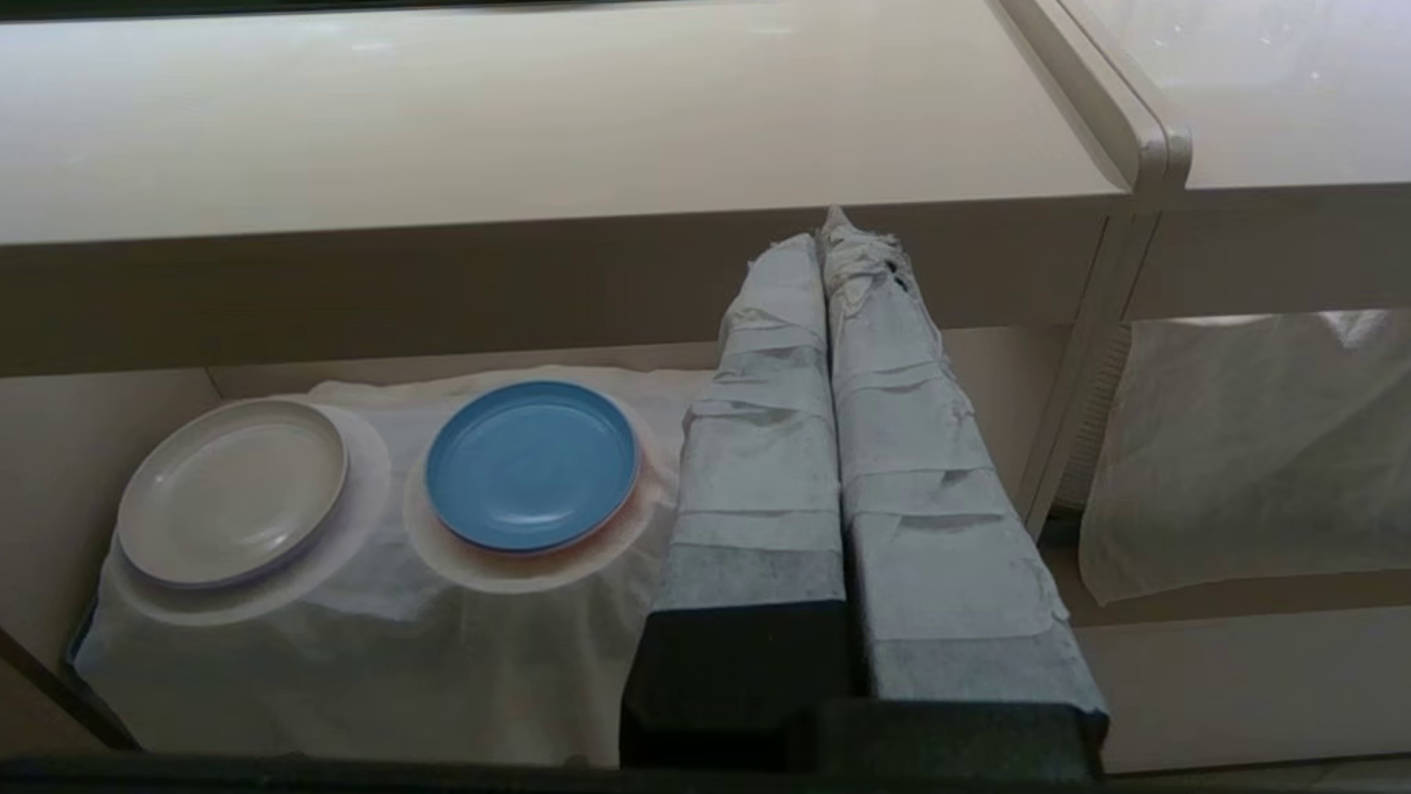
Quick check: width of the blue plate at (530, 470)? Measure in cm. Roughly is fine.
Approximately 19 cm.

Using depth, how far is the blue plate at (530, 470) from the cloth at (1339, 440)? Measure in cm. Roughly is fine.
Approximately 74 cm.

